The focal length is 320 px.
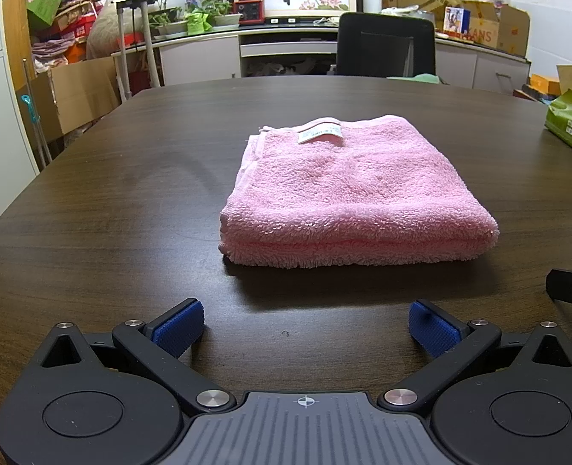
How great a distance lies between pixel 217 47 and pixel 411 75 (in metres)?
0.952

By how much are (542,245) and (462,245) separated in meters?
0.094

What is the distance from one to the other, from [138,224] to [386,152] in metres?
0.205

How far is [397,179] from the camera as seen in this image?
0.217 m

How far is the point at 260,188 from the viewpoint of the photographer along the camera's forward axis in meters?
0.205

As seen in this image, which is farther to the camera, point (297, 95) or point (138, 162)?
point (297, 95)

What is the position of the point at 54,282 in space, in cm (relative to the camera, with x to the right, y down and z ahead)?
(-16.6, 3.5, 18.1)

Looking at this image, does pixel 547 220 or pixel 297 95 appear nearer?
pixel 547 220

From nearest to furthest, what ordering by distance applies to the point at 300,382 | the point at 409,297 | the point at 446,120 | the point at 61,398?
the point at 61,398 → the point at 300,382 → the point at 409,297 → the point at 446,120

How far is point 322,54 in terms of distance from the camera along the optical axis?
1.566m

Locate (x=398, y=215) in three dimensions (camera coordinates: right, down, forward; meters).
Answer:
(0.063, -0.009, 0.170)

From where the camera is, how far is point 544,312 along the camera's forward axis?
0.467ft

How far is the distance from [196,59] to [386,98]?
1.311 metres

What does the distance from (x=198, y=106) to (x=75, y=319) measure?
0.391 metres

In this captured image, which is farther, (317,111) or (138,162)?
(317,111)

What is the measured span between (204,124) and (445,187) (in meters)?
0.305

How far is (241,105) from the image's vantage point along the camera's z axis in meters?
0.446

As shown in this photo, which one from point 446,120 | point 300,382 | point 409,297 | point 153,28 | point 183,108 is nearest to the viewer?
point 300,382

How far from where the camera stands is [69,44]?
141.0 cm

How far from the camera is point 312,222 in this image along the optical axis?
0.169 m

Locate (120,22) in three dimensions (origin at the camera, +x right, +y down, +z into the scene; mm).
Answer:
(-779, -946, 1076)

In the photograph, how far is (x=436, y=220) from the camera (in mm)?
166

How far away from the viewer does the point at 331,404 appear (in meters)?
0.062
